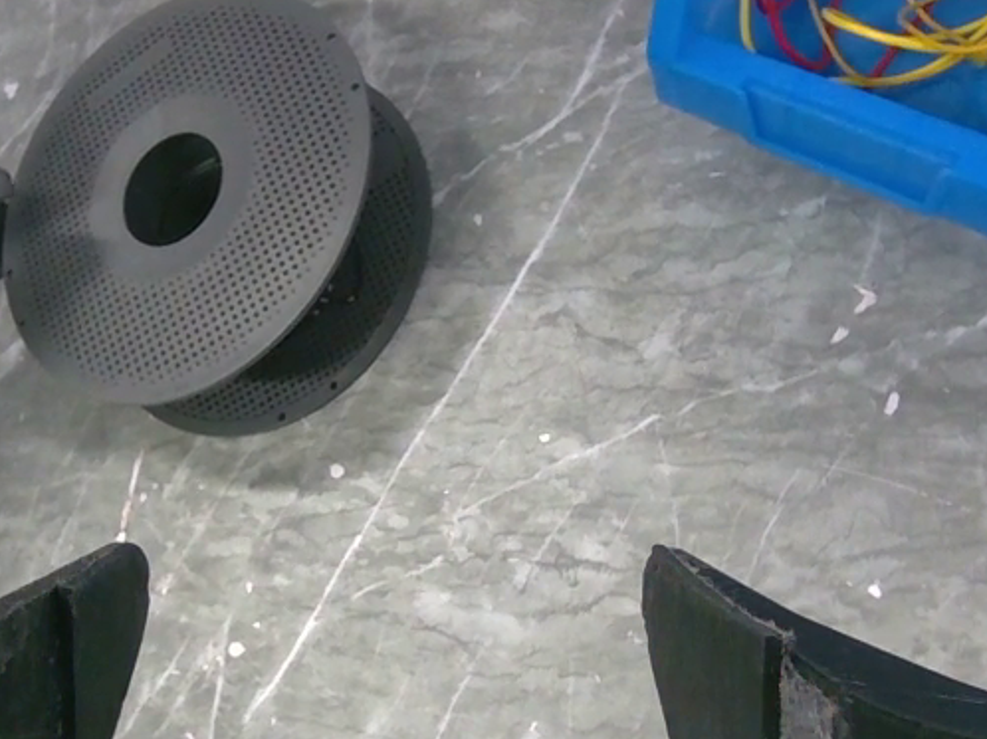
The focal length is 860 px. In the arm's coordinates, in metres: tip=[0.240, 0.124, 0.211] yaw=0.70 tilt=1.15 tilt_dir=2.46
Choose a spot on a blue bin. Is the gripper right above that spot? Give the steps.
Blue bin: at (920, 143)
Spot straight below the gripper: (621, 621)
Offset right in the image ≈ 0.113 m
Offset up in the image ≈ 0.142 m
Image right, in the arm's axes = (cos(yaw), sin(yaw)) = (cos(0.70), sin(0.70)) = (0.765, 0.644)
Image up, in the arm's axes = (-sin(yaw), cos(yaw)) = (-0.644, 0.765)
Move = offset right · image right + offset up · image up = 0.113 · (0.765, 0.644) + 0.142 · (-0.644, 0.765) = (-0.005, 0.181) m
Goal = tip + move = (0.240, 0.124) + (-0.005, 0.181) = (0.235, 0.305) m
Length of the move = √((-0.005)² + 0.181²) = 0.181 m
Lined up (within 0.02 m)? 0.181 ≥ 0.02, so no
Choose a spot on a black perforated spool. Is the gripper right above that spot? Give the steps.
Black perforated spool: at (331, 347)
Spot straight below the gripper: (621, 621)
Offset right in the image ≈ -0.126 m
Offset up in the image ≈ 0.128 m
Image right, in the arm's axes = (cos(yaw), sin(yaw)) = (cos(0.70), sin(0.70)) = (0.765, 0.644)
Image up, in the arm's axes = (-sin(yaw), cos(yaw)) = (-0.644, 0.765)
Move = offset right · image right + offset up · image up = -0.126 · (0.765, 0.644) + 0.128 · (-0.644, 0.765) = (-0.179, 0.017) m
Goal = tip + move = (0.240, 0.124) + (-0.179, 0.017) = (0.061, 0.141) m
Length of the move = √((-0.179)² + 0.017²) = 0.180 m
Lined up (within 0.02 m)? 0.180 ≥ 0.02, so no
